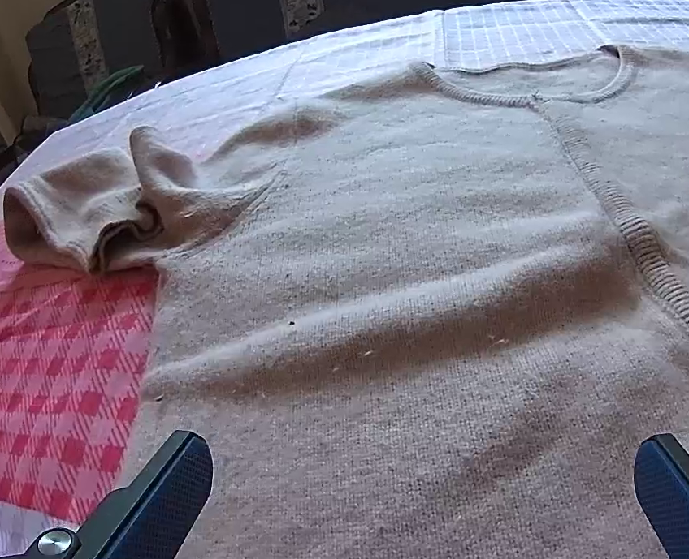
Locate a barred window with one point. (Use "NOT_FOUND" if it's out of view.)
NOT_FOUND

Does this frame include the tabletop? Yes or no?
Yes.

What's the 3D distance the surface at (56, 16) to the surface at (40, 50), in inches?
Around 5.3 inches.

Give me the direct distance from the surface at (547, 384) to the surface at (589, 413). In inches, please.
Around 0.7 inches.

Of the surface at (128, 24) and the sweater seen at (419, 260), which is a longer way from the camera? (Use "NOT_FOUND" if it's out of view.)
The surface at (128, 24).

